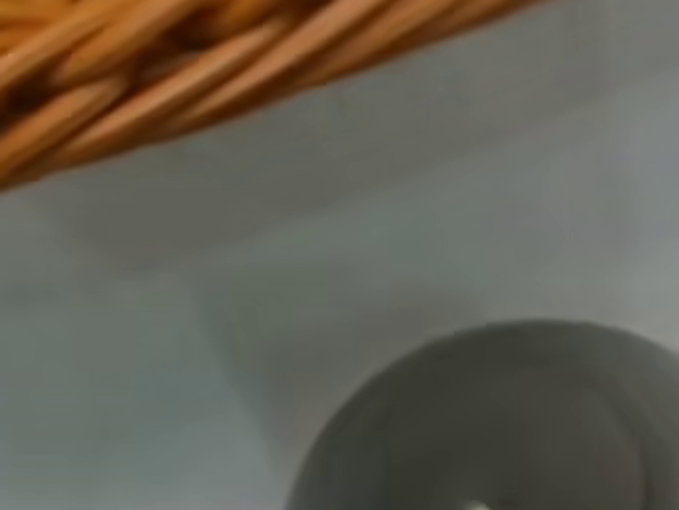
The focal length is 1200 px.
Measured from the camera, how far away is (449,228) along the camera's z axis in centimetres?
17.9

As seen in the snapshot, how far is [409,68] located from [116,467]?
2.84 inches

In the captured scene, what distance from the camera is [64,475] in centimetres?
17.5

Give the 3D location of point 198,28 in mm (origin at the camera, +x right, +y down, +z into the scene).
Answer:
(-11, -18, 98)

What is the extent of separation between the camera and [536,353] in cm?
18.6

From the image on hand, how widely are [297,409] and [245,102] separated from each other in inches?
3.44

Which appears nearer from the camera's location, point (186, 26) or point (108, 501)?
point (186, 26)

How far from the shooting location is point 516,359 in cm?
18.5

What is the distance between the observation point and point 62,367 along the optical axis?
17.2 cm

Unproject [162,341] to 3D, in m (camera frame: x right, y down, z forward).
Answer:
(-0.026, 0.013, 0.174)

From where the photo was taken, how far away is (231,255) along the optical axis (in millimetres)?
173

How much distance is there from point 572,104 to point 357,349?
0.154ft

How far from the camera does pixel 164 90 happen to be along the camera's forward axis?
0.320 feet

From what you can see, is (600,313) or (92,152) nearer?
(92,152)

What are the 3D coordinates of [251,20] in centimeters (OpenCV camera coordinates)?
(-0.7, -1.9, 9.8)

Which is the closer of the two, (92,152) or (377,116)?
(92,152)

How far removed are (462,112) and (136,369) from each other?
0.060 m

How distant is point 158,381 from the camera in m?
0.175

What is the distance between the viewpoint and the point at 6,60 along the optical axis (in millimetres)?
93
